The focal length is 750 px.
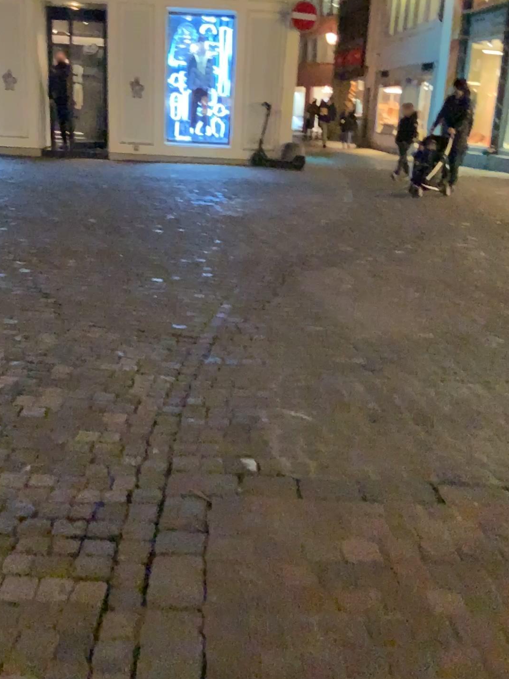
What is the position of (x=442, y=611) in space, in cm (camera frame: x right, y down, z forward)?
(49, 71, 198)

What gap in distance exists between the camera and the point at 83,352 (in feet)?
12.4

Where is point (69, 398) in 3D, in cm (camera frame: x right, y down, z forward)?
(-80, 26, 324)

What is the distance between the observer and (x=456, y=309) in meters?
4.83

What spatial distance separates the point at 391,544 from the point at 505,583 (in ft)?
1.10

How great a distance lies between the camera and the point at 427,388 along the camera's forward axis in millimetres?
3534

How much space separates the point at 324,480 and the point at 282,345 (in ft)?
4.94

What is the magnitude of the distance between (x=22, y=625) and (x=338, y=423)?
63.3 inches

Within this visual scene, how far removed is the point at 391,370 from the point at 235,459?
1.25m

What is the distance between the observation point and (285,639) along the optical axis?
186 centimetres

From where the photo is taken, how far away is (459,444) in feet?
9.72

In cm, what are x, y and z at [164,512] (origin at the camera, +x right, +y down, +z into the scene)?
(-29, 56, 242)

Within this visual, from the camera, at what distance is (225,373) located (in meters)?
3.64

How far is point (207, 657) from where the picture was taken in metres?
1.79

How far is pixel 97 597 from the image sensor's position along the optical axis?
1989 millimetres

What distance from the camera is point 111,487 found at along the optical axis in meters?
2.55
